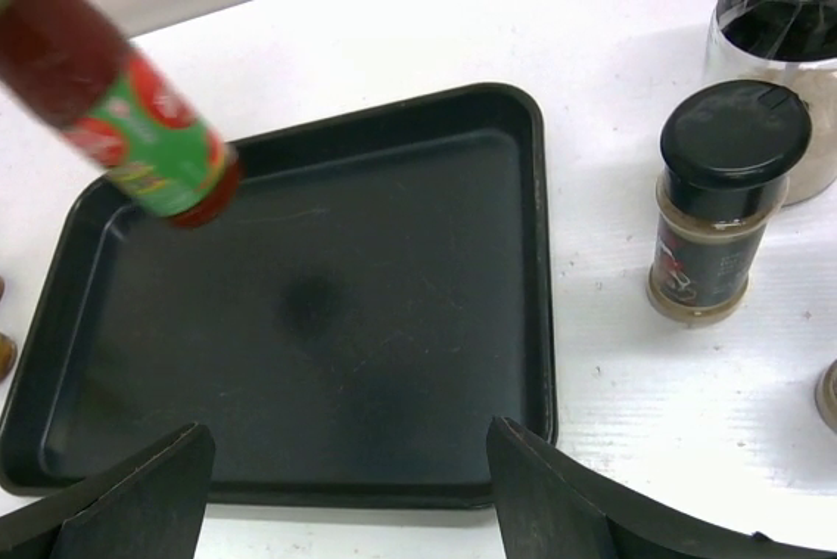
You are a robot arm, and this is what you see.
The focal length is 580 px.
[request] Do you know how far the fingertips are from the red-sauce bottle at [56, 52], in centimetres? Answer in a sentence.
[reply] The red-sauce bottle at [56, 52] is located 19.2 cm from the end effector's fingertips.
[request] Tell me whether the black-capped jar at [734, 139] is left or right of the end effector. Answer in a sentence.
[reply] In the photo, the black-capped jar at [734, 139] is found to the right of the gripper.
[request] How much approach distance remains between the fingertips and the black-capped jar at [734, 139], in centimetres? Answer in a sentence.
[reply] The gripper's remaining advance to be level with the black-capped jar at [734, 139] is 8.4 cm.
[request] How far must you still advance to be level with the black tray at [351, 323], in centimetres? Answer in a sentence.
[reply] The forward offset of the black tray at [351, 323] from the gripper's fingertips along the gripper's axis is 14.6 cm.
